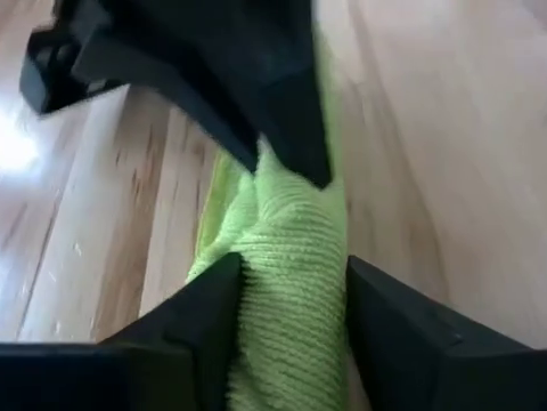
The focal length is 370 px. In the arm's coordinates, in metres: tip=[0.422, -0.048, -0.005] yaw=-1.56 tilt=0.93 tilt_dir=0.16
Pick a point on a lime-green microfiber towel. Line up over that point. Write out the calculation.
Lime-green microfiber towel: pixel (274, 220)
Where the gripper would land: (296, 273)
Gap right in the picture ≈ -0.004 m
Gap up in the picture ≈ 0.009 m
Picture right, in the arm's axes = (cos(yaw), sin(yaw)) = (cos(-1.56), sin(-1.56)) = (0.011, -1.000)
Picture up, in the arm's axes = (-sin(yaw), cos(yaw)) = (1.000, 0.011)
Move = gap right × picture right + gap up × picture up = -0.004 × (0.011, -1.000) + 0.009 × (1.000, 0.011) = (0.009, 0.004) m
New position = tip + move = (0.422, -0.048) + (0.009, 0.004) = (0.431, -0.044) m
Distance to move = √(0.009² + 0.004²) = 0.010 m
Lined up to begin with (within 0.02 m)? 0.010 < 0.02, so yes
